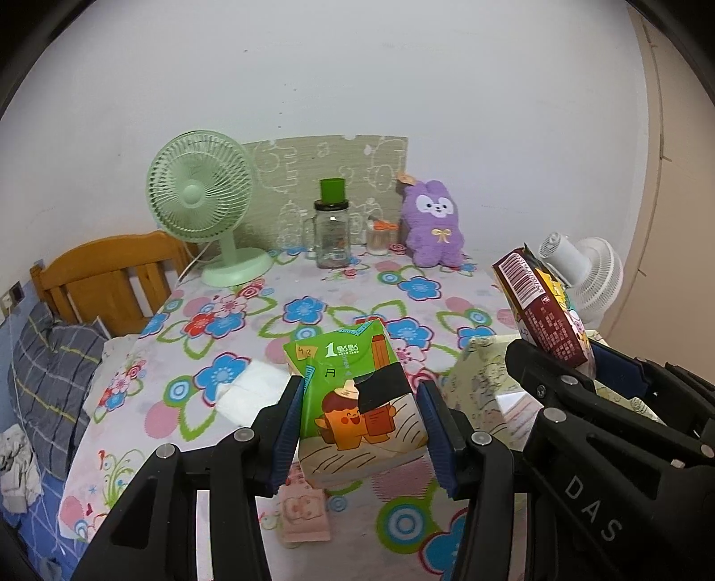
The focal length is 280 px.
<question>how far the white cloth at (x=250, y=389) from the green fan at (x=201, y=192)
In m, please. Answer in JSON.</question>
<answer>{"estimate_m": 0.332}</answer>
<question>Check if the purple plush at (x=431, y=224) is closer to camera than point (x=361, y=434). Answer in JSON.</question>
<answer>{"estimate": false}</answer>
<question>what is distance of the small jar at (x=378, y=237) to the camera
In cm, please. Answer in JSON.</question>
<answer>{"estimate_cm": 61.2}</answer>
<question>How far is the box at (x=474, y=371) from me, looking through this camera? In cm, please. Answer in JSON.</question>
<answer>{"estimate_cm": 21.6}</answer>
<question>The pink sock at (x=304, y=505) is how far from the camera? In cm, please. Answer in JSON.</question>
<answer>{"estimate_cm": 19.3}</answer>
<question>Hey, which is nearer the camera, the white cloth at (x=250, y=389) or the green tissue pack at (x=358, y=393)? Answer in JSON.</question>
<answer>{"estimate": "green tissue pack"}</answer>
